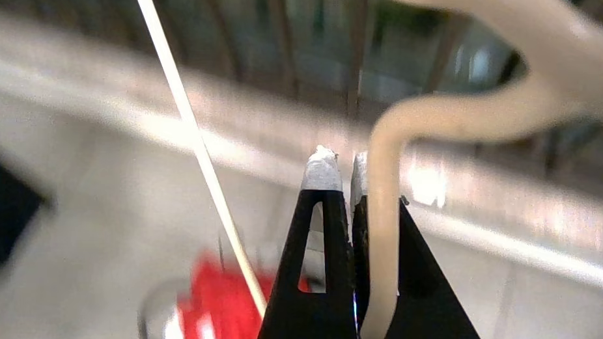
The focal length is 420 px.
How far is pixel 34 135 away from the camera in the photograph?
126.5cm

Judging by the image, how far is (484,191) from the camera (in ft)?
2.63

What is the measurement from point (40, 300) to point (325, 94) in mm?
885

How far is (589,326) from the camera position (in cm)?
95.5

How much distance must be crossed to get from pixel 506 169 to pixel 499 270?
0.33m

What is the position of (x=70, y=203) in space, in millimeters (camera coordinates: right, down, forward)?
(-643, 94, 1180)

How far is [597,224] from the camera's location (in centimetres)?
75.8

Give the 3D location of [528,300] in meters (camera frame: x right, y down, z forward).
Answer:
(0.538, 0.310, 0.979)

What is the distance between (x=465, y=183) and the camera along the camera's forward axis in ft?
2.66

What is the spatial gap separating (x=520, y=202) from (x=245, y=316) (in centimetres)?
54.4

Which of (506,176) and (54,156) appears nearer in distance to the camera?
(506,176)

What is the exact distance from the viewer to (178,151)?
121.4cm

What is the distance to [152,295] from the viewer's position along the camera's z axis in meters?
1.06

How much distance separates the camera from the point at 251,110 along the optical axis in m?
0.93

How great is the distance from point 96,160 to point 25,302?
0.42 m

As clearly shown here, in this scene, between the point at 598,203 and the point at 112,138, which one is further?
the point at 112,138

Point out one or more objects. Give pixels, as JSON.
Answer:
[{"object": "hanger", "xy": [385, 160]}]
